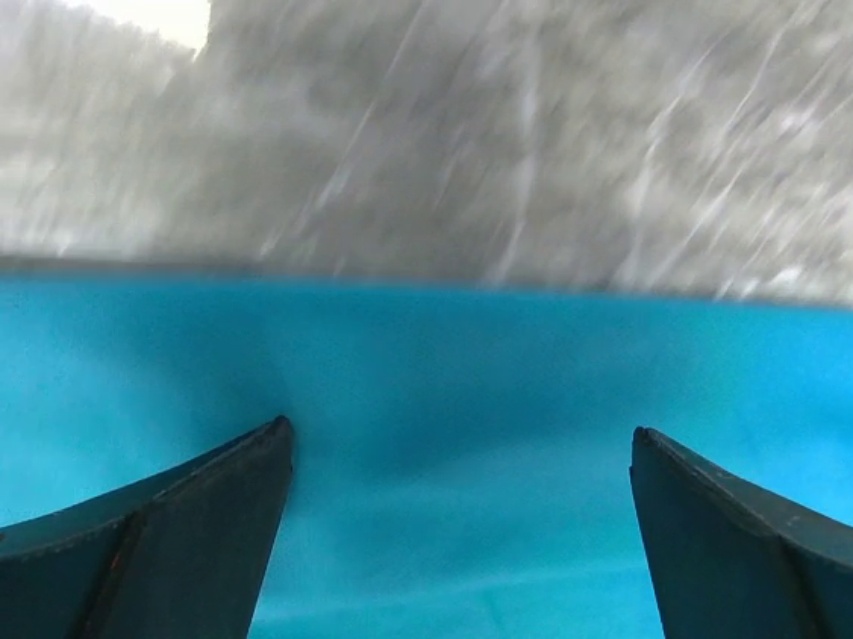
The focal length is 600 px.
The gap from the gripper tips to the teal cloth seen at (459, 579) is around 0.063 m.
